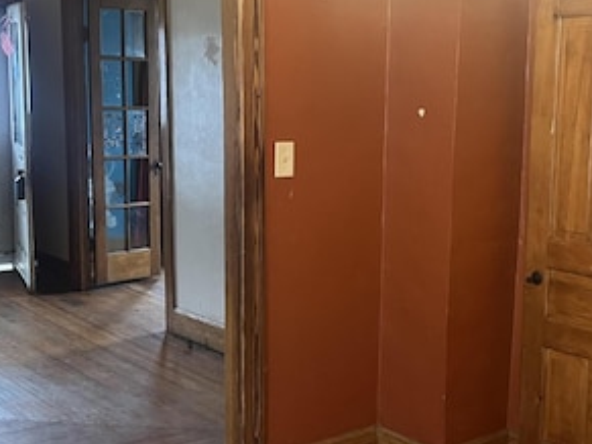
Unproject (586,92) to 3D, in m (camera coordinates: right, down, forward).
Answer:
(1.06, -0.47, 3.38)

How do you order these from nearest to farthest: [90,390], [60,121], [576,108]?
[576,108], [90,390], [60,121]

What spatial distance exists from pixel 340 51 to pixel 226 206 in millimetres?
753

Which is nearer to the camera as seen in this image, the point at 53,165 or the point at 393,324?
the point at 393,324

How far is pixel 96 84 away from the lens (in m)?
6.82

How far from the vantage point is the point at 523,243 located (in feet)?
12.2

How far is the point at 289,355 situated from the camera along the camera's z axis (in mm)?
3654

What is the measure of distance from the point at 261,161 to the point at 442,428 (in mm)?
1285

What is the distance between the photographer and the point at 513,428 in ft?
12.6

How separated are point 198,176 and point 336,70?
6.98 feet

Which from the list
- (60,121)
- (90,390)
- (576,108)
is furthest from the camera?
(60,121)

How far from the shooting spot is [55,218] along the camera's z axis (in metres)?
7.11

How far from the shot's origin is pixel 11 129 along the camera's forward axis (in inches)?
298

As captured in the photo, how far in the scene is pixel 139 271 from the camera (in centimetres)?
725

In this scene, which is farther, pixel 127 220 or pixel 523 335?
pixel 127 220

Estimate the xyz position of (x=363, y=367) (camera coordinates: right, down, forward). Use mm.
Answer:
(283, 611, 3900)

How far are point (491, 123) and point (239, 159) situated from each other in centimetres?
100

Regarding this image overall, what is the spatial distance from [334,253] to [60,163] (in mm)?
3800

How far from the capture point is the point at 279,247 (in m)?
3.55

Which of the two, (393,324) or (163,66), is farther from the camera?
(163,66)

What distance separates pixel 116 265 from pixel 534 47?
433 cm

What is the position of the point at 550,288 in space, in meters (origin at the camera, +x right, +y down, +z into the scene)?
(0.99, 0.26, 3.59)

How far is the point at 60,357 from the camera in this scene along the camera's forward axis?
543 cm
